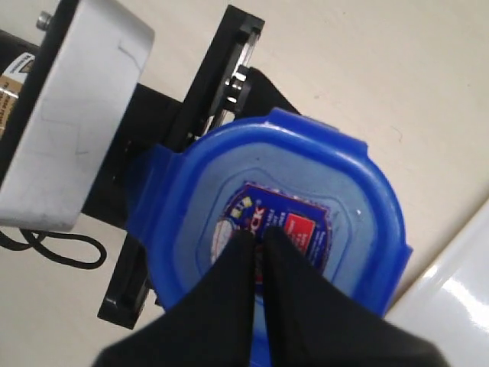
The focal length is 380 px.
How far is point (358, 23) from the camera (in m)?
0.301
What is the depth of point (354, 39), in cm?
30.1
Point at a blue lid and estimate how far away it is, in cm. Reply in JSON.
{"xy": [280, 168], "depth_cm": 11.8}
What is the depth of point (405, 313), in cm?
28.5
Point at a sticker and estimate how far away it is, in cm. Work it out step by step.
Position in the image: (257, 208)
Endpoints: (218, 222), (331, 231)
Size in the image = √((331 − 218)² + (231 − 222)²) = 113 px
Real size ≈ 3.6 cm
Depth = focal length × real size / size in the image = 380 × 3.6 / 113 = 12.1 cm
